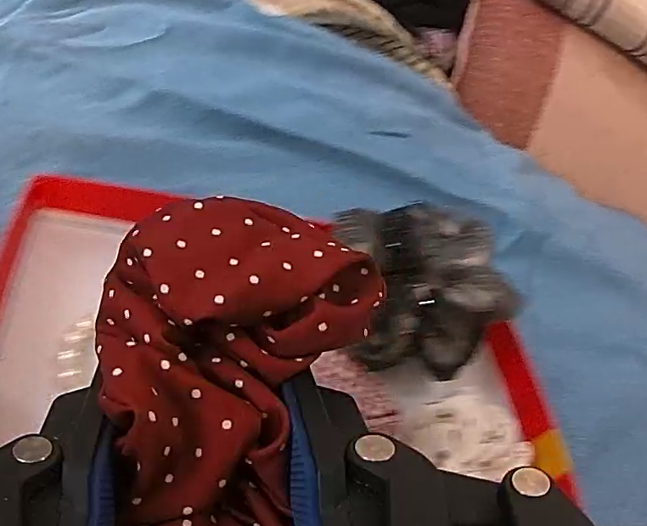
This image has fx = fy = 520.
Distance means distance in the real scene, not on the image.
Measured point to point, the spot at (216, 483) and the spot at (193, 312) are 3.2cm apart.
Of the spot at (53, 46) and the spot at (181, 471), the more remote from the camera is the spot at (53, 46).
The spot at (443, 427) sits 20.4cm from the camera.
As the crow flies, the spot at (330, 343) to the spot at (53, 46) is 38.3cm.
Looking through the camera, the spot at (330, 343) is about 10.4cm away.
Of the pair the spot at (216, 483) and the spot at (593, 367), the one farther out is the spot at (593, 367).
